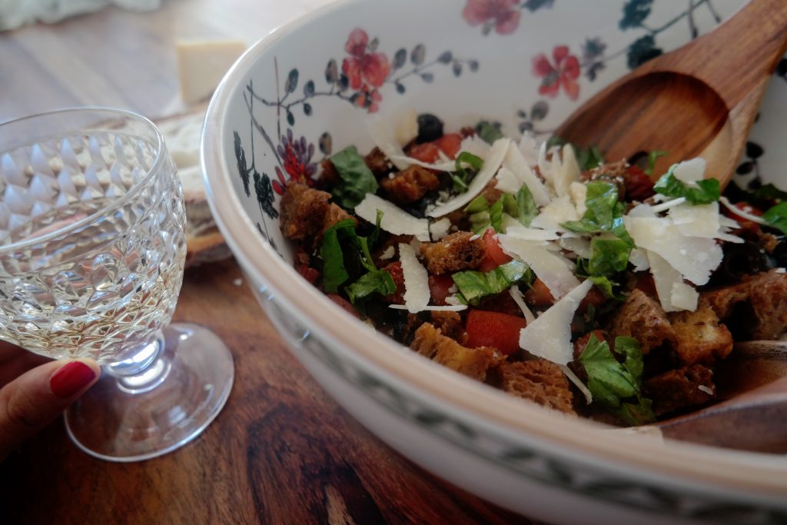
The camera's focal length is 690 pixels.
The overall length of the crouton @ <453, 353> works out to 2.7 cm.
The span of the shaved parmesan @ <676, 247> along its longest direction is 4.2 cm.
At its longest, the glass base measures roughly 7.3 cm.
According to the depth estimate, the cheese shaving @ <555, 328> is 25.9 cm from the camera.
